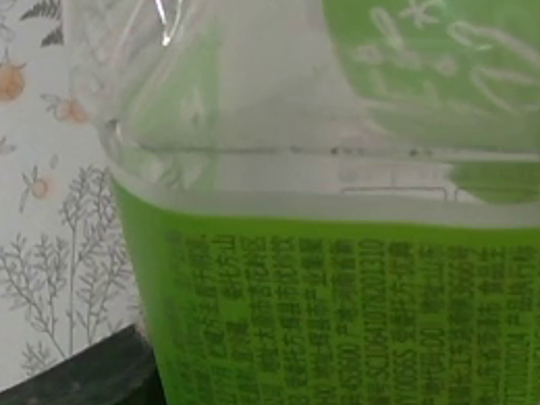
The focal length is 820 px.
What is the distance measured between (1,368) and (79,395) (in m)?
0.343

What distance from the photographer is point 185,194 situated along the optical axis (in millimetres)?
68

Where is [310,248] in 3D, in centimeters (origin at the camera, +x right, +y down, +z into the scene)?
(0.3, 0.4, 6.5)

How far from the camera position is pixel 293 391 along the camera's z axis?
0.072 m

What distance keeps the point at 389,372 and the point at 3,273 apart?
37.2cm

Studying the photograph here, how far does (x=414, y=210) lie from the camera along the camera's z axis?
0.063m

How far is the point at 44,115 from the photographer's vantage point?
1.373 feet

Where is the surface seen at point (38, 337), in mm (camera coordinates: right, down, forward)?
(-105, 62, 405)

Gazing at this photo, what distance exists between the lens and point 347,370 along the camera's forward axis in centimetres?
6.9

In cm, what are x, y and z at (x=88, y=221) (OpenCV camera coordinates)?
(-8.3, 0.8, 40.3)

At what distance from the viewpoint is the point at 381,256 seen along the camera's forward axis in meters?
0.064

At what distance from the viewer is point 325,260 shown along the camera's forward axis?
0.065 m

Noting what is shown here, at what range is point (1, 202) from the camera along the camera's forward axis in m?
0.421

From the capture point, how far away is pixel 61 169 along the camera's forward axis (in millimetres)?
411
